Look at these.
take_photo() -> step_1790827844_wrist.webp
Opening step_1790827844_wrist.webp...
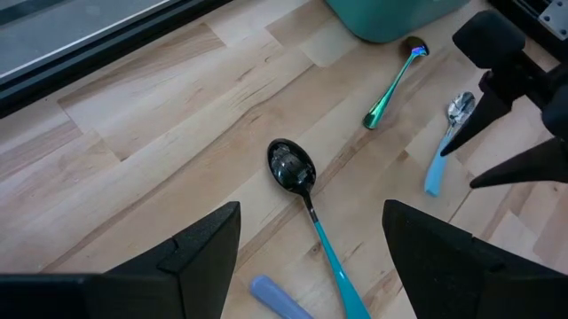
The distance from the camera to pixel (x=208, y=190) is 0.27 m.
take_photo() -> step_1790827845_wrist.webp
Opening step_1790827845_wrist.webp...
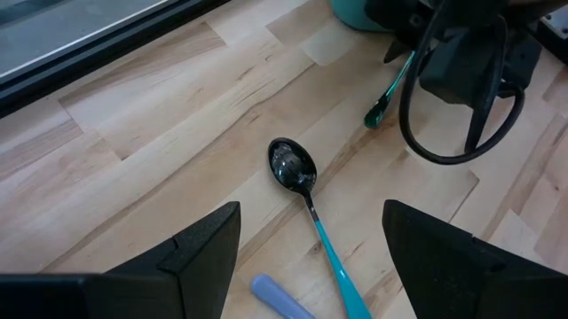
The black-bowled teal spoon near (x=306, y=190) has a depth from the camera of 0.27 m.
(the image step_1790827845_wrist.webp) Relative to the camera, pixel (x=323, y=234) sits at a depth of 0.27 m.
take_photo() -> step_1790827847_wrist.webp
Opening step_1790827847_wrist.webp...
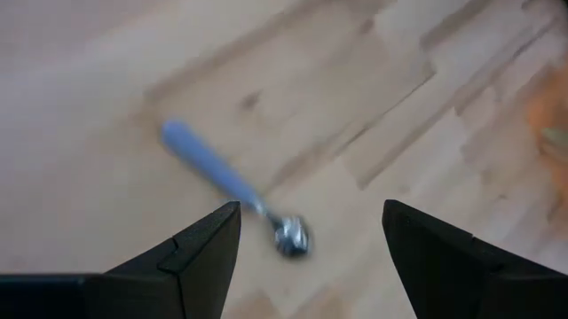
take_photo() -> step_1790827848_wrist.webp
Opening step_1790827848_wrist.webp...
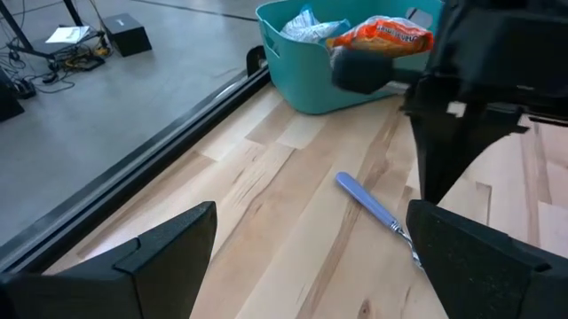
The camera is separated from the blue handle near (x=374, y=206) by 0.30 m.
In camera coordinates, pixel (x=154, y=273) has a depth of 0.07 m.
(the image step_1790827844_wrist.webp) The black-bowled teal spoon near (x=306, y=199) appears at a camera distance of 0.27 m.
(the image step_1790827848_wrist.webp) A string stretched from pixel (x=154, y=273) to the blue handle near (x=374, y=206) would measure 0.27 m.
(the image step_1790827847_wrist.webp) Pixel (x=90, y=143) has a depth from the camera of 0.20 m.
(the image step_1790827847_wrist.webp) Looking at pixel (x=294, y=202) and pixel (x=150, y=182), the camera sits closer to pixel (x=150, y=182).
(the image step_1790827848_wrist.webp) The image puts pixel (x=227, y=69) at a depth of 2.45 m.
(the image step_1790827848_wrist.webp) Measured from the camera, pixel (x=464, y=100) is 0.20 m away.
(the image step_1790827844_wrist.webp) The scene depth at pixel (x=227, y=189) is 0.27 m.
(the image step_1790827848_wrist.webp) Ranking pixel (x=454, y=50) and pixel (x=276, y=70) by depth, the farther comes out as pixel (x=276, y=70).
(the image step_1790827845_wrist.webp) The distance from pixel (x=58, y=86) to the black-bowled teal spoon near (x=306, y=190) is 0.25 m.
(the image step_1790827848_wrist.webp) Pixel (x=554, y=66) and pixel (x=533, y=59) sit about 0.01 m from each other.
